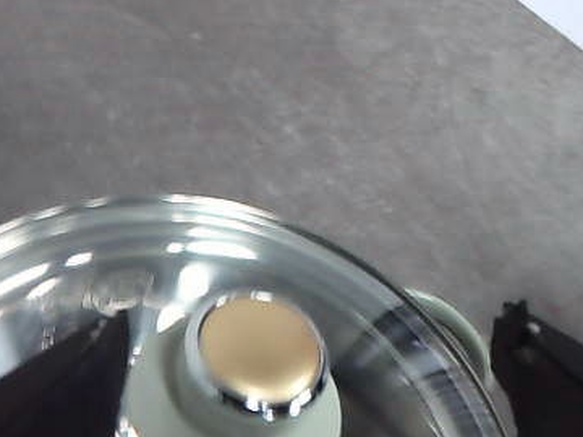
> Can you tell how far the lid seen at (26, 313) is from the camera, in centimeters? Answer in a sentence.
The estimated depth of the lid seen at (26, 313) from the camera is 30.5 cm.
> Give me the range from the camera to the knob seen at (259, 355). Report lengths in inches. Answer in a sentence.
In camera coordinates, the knob seen at (259, 355) has a depth of 8.9 in.
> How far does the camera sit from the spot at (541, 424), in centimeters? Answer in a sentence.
Along the camera's viewing axis, the spot at (541, 424) is 11.4 cm out.
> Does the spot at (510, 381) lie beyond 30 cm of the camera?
No
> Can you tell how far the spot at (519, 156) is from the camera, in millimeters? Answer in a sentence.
Along the camera's viewing axis, the spot at (519, 156) is 720 mm out.
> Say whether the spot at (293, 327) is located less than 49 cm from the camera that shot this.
Yes
